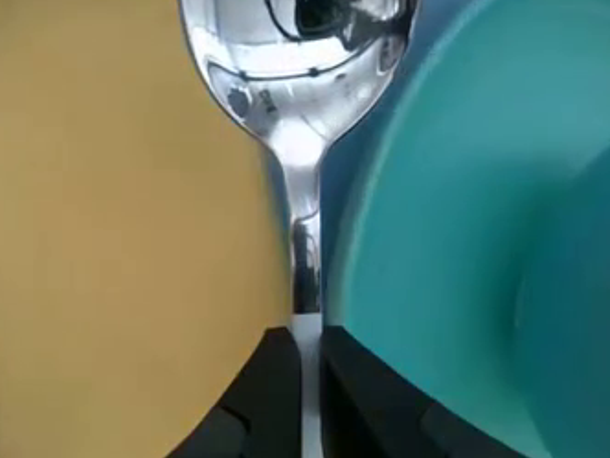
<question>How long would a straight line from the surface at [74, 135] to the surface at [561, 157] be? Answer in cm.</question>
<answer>approx. 16.6 centimeters</answer>
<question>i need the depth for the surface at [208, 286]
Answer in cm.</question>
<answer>approx. 16.0 centimeters</answer>
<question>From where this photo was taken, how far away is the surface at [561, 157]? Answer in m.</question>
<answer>approx. 0.219 meters</answer>
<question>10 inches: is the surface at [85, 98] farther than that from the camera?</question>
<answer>no</answer>
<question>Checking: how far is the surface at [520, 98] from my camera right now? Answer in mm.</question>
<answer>approx. 207 millimeters</answer>
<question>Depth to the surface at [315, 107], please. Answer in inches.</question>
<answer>approx. 4.2 inches</answer>
